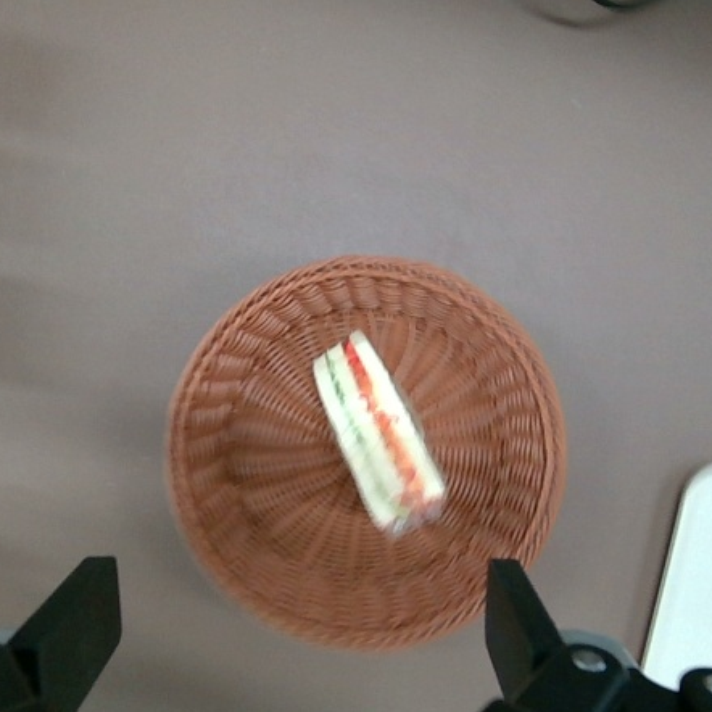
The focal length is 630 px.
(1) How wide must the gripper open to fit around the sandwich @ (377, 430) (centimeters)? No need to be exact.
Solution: 5 centimeters.
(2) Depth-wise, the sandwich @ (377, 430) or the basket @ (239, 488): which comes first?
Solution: The sandwich.
